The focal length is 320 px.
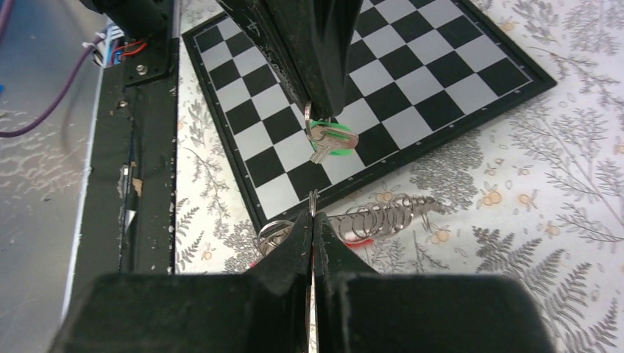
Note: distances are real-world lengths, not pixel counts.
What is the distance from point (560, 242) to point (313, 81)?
10.58 inches

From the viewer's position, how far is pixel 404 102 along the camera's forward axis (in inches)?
12.69

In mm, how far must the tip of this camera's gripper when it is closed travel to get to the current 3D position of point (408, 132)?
196

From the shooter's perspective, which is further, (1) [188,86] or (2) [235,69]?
(1) [188,86]

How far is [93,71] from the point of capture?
1.557ft

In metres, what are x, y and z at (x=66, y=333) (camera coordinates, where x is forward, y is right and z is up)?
(0.030, -0.024, -0.015)

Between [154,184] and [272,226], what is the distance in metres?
0.171

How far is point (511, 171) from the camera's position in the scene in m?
0.296

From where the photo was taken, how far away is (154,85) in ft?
1.429

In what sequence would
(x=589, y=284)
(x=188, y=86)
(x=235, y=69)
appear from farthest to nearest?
(x=188, y=86) > (x=235, y=69) > (x=589, y=284)

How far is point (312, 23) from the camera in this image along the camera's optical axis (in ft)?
0.344

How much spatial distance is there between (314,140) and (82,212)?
371 millimetres

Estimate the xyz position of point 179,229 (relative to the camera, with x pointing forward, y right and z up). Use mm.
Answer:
(350, -150, -54)

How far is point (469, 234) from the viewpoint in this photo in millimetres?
285

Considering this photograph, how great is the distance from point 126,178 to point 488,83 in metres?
0.418

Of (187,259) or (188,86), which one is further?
(188,86)

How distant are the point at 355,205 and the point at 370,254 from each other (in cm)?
4.9

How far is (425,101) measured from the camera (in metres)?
0.318

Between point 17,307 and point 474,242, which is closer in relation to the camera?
point 474,242

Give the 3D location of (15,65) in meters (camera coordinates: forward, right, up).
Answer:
(0.524, -0.497, 0.191)

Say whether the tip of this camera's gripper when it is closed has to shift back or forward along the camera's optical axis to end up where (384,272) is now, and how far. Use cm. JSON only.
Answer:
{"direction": "forward", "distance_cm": 13.9}

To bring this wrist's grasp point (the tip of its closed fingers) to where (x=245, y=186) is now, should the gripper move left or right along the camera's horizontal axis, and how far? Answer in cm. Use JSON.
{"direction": "left", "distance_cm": 7.0}

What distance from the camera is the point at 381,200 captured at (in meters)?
0.313

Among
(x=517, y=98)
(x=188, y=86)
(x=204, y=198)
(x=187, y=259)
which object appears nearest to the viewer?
(x=517, y=98)

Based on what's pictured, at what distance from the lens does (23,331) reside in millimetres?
342

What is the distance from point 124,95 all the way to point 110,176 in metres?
0.123

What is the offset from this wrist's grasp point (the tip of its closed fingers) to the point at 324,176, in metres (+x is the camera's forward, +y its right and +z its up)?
(0.162, 0.010, 0.021)
